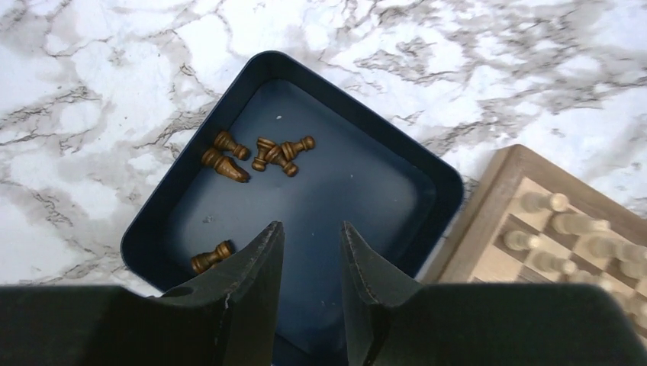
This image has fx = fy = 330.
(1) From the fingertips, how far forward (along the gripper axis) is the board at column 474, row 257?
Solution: About 43 millimeters
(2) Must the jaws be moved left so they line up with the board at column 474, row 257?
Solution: No
